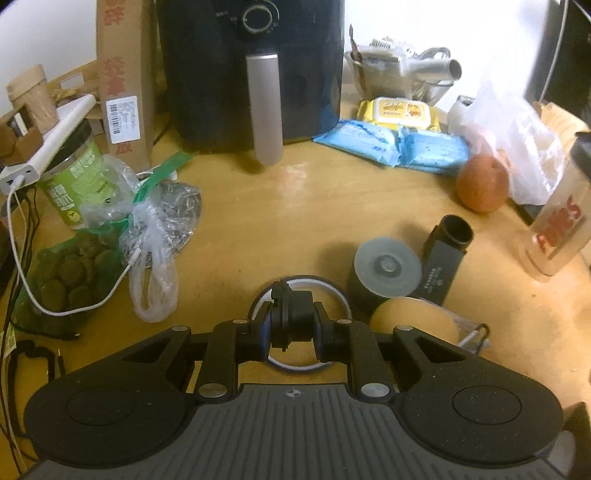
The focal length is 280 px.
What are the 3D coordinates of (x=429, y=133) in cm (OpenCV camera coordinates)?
(20.1, -16.5, 34.5)

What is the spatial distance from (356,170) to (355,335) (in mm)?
298

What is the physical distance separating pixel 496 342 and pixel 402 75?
0.403m

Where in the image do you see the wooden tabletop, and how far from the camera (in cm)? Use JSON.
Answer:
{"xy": [296, 207], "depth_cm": 30.7}

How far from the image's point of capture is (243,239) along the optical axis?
10.95 inches

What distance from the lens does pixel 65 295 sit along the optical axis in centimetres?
18.9

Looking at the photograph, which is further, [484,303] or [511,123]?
[511,123]

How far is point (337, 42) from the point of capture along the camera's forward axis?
284 mm

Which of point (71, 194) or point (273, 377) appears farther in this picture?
point (71, 194)

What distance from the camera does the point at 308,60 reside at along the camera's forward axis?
0.280 m

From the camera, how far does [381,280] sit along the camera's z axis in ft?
0.673

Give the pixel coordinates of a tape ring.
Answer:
(334, 292)

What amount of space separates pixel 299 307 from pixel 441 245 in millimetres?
160

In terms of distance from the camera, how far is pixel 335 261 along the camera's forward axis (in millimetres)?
263

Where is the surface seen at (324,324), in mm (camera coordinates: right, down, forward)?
(13, 33, 111)

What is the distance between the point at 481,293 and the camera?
0.238 m

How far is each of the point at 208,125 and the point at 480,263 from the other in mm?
380

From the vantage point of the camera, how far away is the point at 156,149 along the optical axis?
0.389 m
